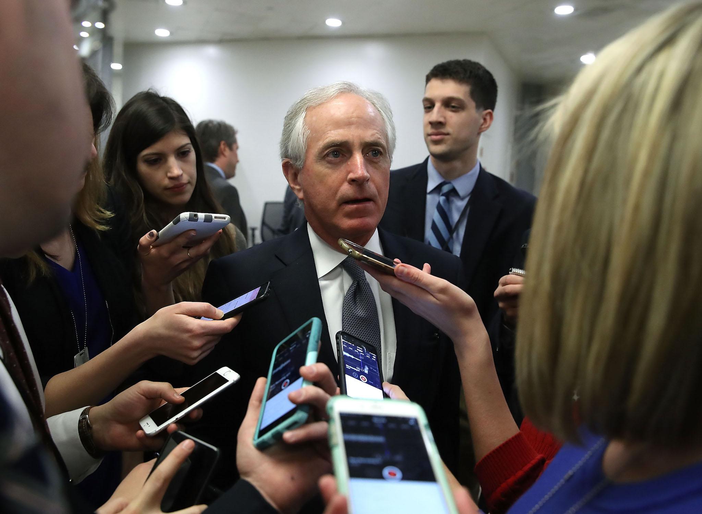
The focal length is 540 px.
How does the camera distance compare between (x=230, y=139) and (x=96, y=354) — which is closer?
(x=96, y=354)

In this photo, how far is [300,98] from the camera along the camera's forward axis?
74.5 inches

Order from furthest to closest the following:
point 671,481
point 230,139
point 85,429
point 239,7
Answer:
point 239,7
point 230,139
point 85,429
point 671,481

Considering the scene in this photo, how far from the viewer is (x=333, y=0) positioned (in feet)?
21.3

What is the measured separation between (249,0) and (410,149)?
114 inches

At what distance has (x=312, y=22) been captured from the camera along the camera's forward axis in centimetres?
735

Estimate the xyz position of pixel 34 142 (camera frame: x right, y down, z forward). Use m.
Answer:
(-0.37, -0.13, 0.64)

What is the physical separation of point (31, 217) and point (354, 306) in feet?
3.63

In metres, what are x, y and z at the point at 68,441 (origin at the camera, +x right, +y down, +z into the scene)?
(-0.70, 0.46, 1.35)

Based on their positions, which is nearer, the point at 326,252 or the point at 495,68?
the point at 326,252

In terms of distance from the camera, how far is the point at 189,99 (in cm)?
835

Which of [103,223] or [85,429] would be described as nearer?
[85,429]

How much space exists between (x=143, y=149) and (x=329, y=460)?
6.53ft

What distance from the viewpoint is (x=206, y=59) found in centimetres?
827

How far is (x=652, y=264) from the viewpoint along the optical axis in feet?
2.00

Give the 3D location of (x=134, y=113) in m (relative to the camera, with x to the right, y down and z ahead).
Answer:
(-1.00, -0.66, 2.50)

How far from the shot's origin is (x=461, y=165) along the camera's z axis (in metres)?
3.29

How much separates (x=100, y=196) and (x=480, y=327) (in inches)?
58.0

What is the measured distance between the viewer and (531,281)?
29.2 inches

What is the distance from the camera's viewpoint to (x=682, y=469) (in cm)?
70

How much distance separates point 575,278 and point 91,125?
68.8 inches

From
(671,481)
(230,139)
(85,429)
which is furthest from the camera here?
(230,139)

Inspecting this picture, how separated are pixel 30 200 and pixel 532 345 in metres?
0.67
